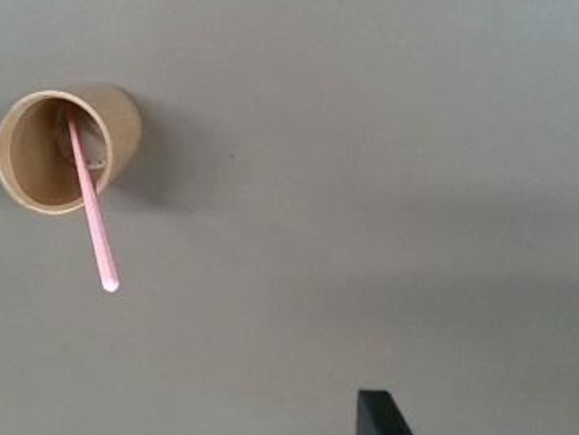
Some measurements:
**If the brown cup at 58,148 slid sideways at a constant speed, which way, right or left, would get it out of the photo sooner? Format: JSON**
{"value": "left"}

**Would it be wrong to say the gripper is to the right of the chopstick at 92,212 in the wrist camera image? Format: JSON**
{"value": "no"}

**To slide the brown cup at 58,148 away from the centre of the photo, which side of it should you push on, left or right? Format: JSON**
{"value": "right"}

